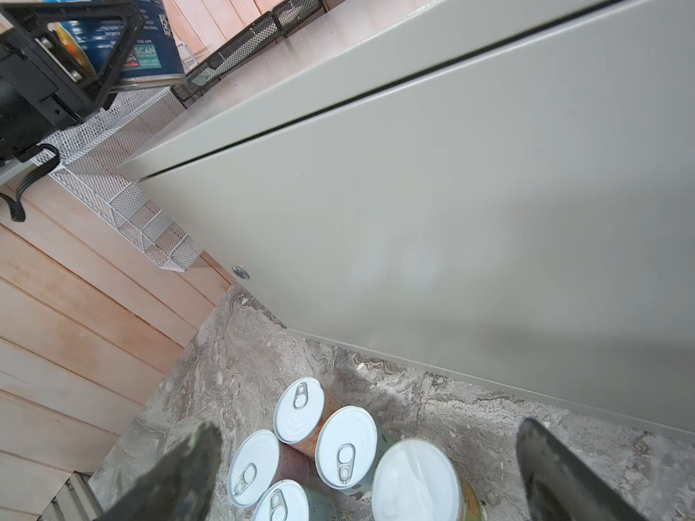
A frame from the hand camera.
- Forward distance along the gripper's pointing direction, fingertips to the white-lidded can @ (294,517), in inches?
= 4.3
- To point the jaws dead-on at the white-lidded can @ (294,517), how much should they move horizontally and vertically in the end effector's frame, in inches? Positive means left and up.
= (+2.6, -10.5)
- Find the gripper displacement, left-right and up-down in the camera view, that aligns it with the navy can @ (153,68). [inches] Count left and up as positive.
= (+7.1, +4.0)
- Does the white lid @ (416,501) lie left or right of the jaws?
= right
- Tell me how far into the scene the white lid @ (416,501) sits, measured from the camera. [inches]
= 9.8
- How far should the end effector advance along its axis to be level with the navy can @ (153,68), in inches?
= 10.2
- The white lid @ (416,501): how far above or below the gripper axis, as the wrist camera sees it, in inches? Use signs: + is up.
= -7.3
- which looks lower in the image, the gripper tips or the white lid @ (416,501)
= the white lid @ (416,501)
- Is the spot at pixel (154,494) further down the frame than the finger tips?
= yes
